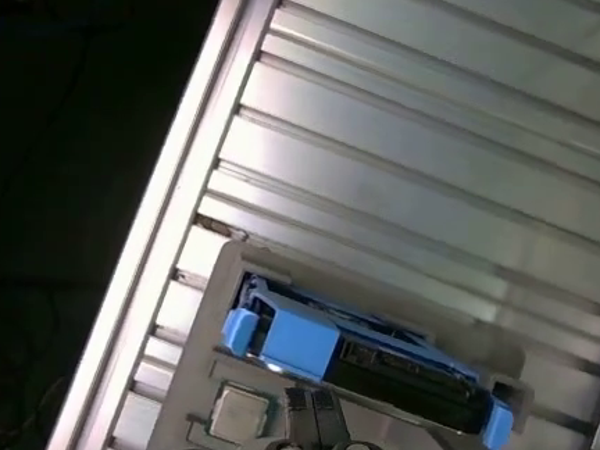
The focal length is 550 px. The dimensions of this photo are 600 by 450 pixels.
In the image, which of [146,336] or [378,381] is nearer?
[378,381]

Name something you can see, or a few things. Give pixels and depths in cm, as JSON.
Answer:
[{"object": "disk", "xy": [393, 363], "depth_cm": 22.2}, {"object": "fixture", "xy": [199, 352], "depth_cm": 36.0}]

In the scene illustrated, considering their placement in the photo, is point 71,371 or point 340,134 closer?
point 340,134

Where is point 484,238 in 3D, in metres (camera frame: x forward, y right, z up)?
(0.385, 0.126, -0.009)

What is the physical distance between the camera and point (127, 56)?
1.17 meters

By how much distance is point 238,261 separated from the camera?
1.182 ft

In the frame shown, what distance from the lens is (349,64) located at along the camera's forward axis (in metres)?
0.38

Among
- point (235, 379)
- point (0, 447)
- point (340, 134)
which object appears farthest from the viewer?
point (0, 447)

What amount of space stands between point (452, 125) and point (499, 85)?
44 mm

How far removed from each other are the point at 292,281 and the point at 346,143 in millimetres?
101

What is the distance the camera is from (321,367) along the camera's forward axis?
0.21 meters

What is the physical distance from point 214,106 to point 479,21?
0.20 m

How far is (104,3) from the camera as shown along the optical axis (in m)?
1.17

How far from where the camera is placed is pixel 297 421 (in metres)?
0.14

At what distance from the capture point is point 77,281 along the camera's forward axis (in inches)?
45.88

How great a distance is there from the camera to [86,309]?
116.9 centimetres

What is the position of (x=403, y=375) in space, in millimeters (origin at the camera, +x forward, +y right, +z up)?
(223, 41, -60)

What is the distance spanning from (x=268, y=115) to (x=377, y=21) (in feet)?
0.33
